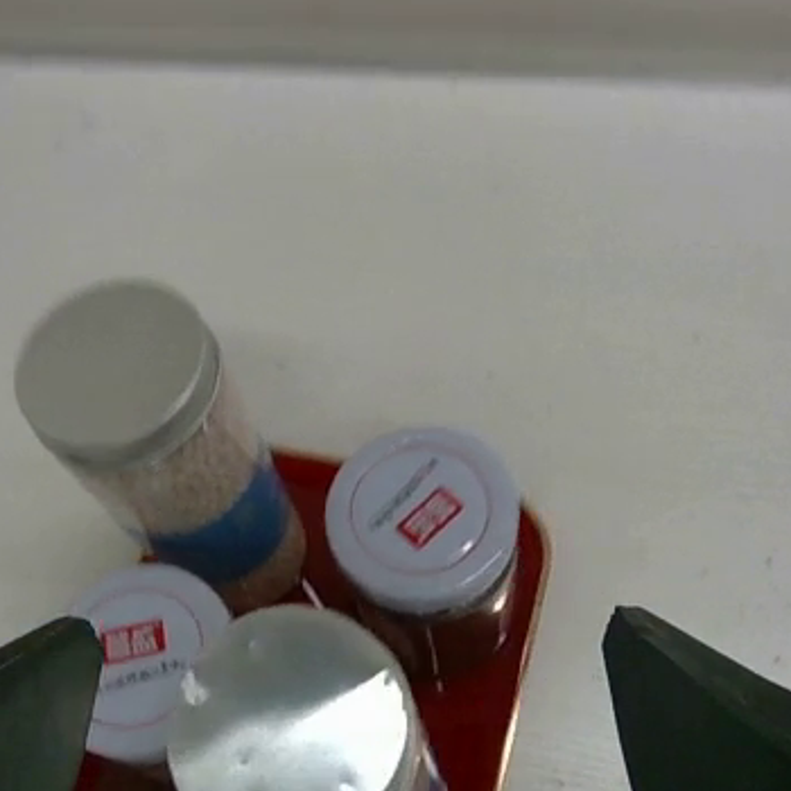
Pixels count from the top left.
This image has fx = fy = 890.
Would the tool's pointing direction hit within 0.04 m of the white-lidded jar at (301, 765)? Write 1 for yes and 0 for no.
0
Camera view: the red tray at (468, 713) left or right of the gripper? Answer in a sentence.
From the hand's current position, the red tray at (468, 713) is to the right.
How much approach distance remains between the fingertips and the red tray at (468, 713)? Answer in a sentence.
The approach depth from the fingertips to the red tray at (468, 713) is about 83 mm.
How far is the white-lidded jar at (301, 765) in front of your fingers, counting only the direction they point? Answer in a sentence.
In the gripper's forward direction, the gap from the tips to the white-lidded jar at (301, 765) measures 11 mm.
